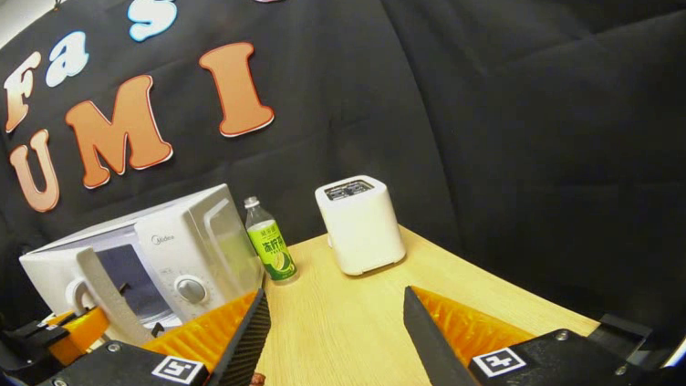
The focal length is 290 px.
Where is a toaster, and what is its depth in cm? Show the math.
Location: (361, 223)
Endpoints: (327, 235), (395, 214)
Size in pixels = sqrt((395 - 327)^2 + (235 - 214)^2) = 71 px
Real size ≈ 12.6 cm
Distance from the camera = focal length * real size / size in pixels = 290 * 12.6 / 71 = 51.5 cm
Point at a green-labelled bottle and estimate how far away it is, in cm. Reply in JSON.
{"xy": [273, 243], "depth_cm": 55.2}
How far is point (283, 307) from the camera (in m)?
0.462
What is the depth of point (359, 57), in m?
0.839
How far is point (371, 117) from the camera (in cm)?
84.9
